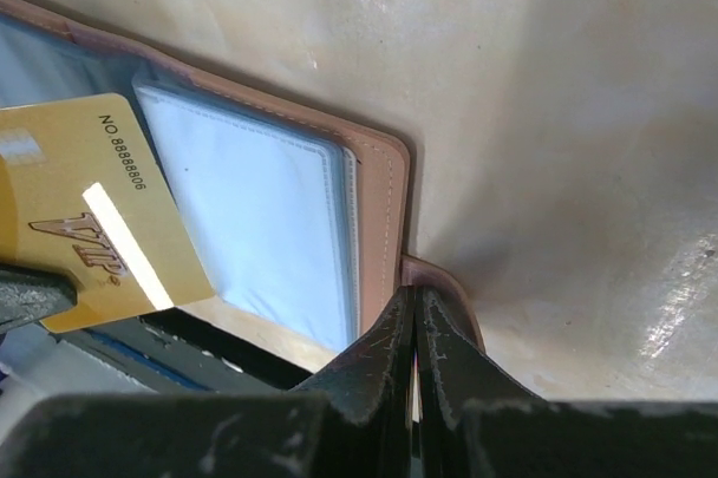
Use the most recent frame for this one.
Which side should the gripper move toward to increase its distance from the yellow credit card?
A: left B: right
B
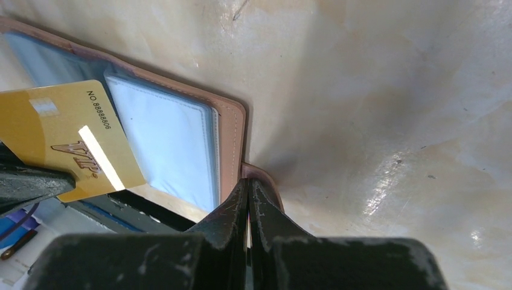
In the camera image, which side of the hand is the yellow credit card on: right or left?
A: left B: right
A
